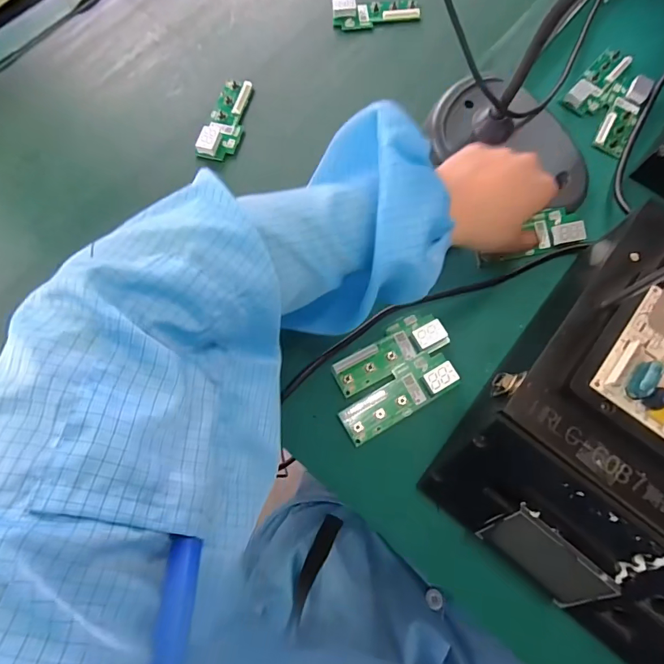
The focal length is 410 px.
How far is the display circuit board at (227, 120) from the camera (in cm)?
41.9
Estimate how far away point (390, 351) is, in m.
0.34
